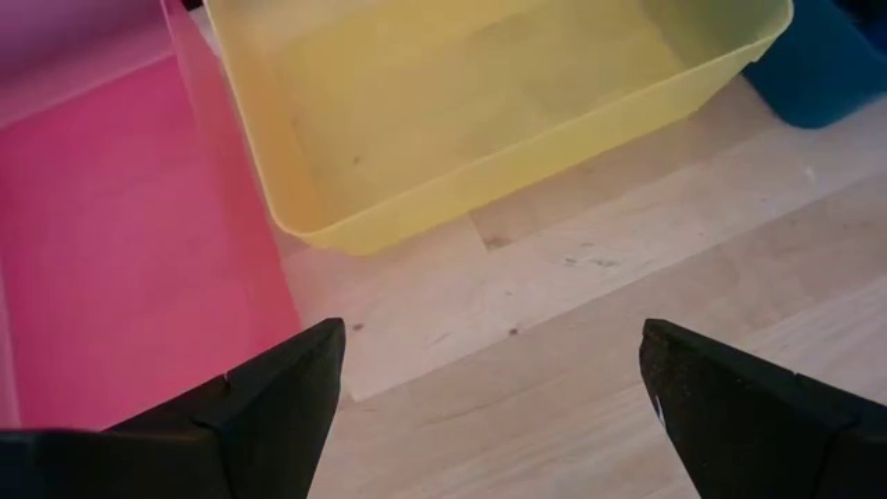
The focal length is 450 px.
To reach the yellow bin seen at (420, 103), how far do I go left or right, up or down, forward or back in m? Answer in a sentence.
The arm brings its fingertips to the yellow bin seen at (420, 103) by translating the gripper 0.028m to the left, 0.048m up and 0.204m forward.
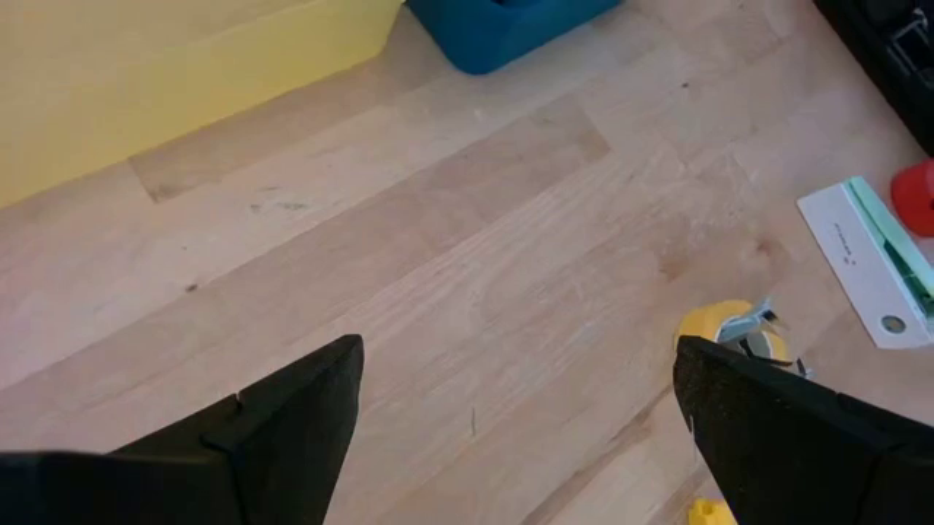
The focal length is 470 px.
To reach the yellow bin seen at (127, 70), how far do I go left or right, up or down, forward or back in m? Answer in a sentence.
The arm brings its fingertips to the yellow bin seen at (127, 70) by translating the gripper 0.143m to the left, 0.065m up and 0.098m forward.
